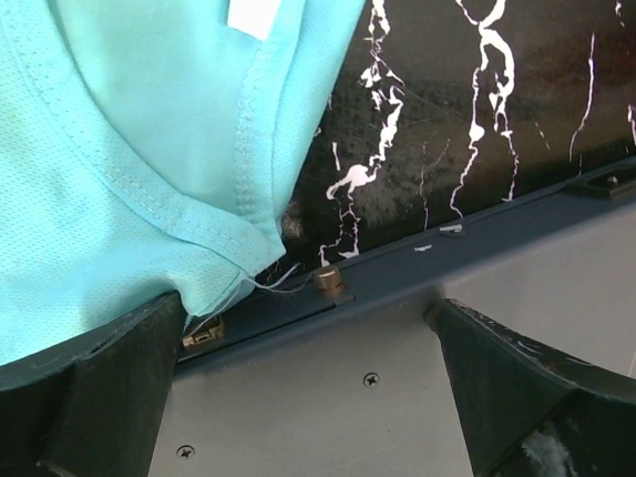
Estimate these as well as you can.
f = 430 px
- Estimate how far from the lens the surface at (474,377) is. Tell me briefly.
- The depth of the surface at (474,377) is 11.6 cm.
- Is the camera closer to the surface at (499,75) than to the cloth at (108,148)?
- No
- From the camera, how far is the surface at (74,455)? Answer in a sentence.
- In this image, the depth of the surface at (74,455) is roughly 7.8 cm.
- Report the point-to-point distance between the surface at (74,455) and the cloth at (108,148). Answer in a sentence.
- A straight line from the surface at (74,455) to the cloth at (108,148) would be 9.4 cm long.
